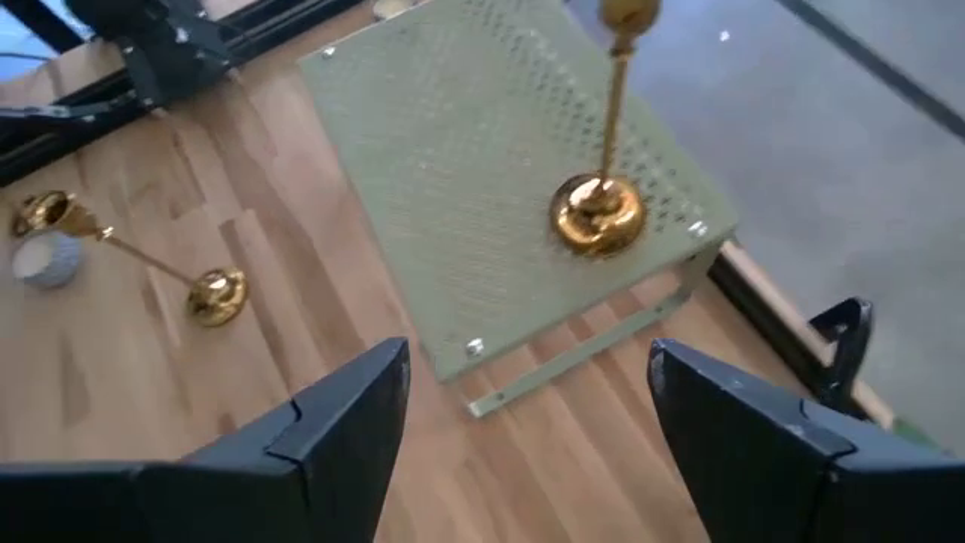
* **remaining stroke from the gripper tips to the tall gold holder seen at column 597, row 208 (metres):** 0.23
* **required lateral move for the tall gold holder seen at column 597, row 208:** right
